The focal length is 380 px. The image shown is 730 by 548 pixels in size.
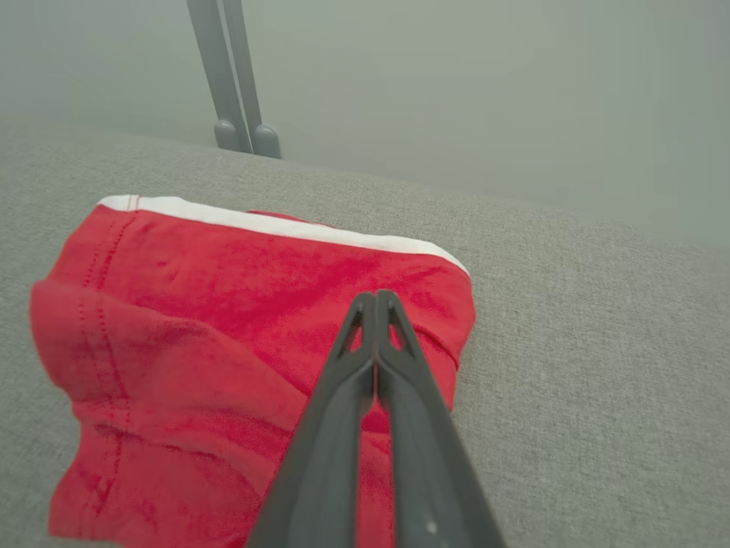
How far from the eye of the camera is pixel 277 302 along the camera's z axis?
0.17m

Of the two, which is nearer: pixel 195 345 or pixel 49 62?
pixel 195 345

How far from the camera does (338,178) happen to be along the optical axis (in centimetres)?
33.0

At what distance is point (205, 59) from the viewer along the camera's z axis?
0.56m

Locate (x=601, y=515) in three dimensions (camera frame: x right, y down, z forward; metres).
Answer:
(0.101, 0.103, 0.158)

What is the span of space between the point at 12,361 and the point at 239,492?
14.6 cm

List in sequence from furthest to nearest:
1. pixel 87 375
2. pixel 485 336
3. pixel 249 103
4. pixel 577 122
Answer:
1. pixel 249 103
2. pixel 577 122
3. pixel 485 336
4. pixel 87 375

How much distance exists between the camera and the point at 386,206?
0.971 ft

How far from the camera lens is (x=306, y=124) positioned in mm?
599

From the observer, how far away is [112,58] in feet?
1.91

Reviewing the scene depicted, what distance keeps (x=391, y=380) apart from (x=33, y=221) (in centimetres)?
30.1

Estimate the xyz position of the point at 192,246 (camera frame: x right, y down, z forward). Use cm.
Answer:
(-7.7, -1.2, 16.6)

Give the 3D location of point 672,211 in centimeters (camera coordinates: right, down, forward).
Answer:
(46.5, -9.5, 56.0)

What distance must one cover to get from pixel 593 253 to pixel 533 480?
177mm

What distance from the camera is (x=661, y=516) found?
0.16 metres

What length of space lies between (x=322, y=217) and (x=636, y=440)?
0.736ft

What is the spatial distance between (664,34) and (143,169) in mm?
568

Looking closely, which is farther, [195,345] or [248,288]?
[248,288]

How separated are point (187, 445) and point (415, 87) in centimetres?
52.1

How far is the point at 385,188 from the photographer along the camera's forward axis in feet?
1.06

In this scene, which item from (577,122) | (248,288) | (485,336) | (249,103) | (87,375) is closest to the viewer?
(87,375)

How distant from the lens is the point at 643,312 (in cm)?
23.5

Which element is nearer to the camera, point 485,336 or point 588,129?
point 485,336
